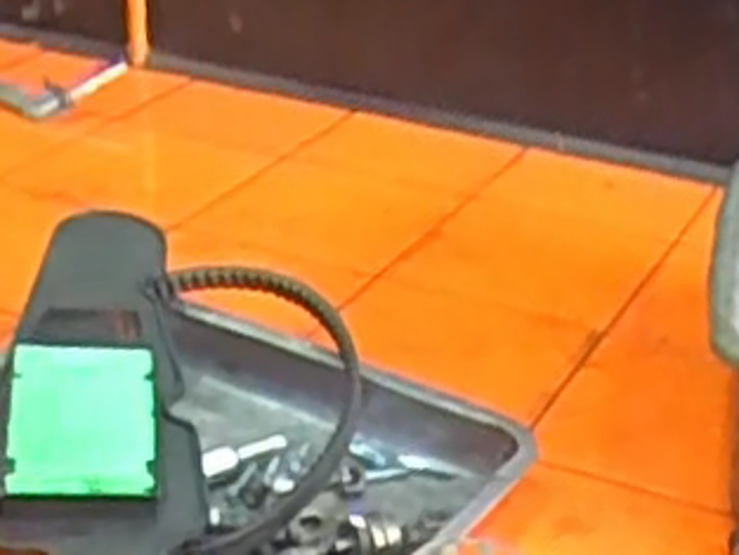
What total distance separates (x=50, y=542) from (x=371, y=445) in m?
0.23

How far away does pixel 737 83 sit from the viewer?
1338 mm

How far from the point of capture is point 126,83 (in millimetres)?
1502

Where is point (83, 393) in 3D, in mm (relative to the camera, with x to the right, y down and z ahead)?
(-165, 68, 836)

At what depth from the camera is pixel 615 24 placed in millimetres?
1303

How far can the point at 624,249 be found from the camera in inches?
48.47

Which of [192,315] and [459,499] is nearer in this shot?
[459,499]

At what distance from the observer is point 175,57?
1.60m

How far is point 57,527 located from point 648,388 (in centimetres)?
44.0

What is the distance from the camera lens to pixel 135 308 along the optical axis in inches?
38.82

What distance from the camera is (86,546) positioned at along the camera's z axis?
771 millimetres

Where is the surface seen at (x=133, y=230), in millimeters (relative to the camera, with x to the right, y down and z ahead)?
(-167, -32, 1038)

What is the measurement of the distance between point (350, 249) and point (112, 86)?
387mm

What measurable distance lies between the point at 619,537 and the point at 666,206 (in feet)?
1.60

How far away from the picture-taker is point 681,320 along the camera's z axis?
1.11 m

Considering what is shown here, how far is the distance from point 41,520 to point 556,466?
332mm

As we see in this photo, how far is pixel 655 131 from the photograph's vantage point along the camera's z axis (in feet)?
4.41

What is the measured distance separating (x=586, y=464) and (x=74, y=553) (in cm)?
34.0

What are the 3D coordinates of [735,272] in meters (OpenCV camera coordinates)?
(0.223, -0.003, 0.866)
